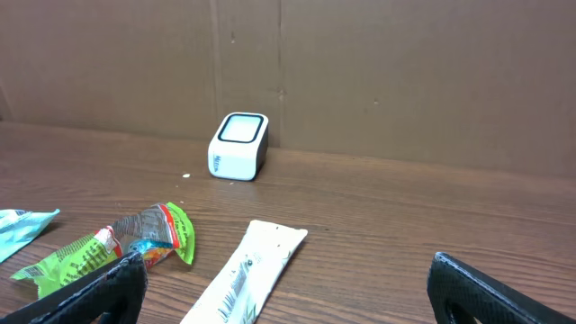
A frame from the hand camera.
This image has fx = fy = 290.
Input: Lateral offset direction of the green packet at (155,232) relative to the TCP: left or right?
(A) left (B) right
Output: A
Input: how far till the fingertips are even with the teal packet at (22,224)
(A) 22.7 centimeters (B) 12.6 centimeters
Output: A
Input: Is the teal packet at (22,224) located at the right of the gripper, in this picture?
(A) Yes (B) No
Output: B
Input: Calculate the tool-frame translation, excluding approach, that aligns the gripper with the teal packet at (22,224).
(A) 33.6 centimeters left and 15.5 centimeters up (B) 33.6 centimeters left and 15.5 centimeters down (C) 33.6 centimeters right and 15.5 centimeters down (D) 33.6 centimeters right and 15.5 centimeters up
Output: B
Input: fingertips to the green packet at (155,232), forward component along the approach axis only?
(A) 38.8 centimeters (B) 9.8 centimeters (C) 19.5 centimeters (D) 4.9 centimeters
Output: C
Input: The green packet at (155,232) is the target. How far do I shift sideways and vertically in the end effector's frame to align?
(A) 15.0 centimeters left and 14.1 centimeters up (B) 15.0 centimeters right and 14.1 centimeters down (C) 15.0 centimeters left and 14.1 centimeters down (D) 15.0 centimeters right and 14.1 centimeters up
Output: C
